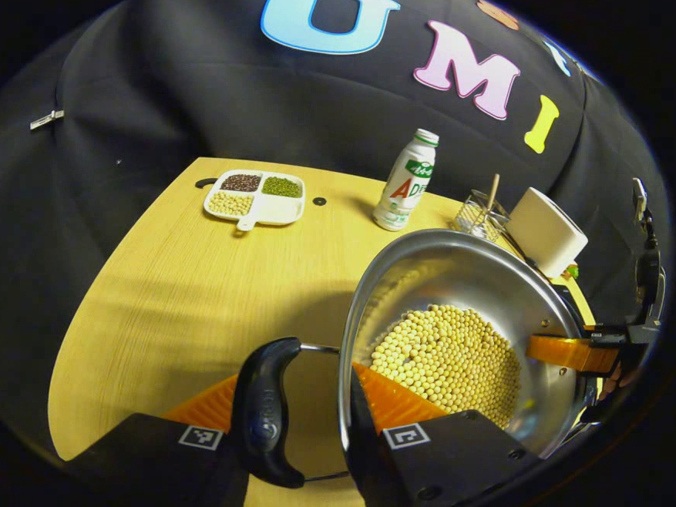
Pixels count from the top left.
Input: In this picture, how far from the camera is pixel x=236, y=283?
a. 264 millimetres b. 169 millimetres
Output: a
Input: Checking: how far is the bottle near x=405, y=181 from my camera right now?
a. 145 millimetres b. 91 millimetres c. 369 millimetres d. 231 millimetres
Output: c
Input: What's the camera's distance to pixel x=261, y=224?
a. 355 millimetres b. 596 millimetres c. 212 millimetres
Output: a
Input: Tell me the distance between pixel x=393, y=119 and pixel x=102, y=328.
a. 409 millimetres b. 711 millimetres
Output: b
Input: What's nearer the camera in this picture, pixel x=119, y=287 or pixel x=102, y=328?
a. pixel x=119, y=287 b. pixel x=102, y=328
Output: b
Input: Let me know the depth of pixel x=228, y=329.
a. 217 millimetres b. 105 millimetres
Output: a
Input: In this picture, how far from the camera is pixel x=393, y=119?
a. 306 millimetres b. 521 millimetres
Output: b
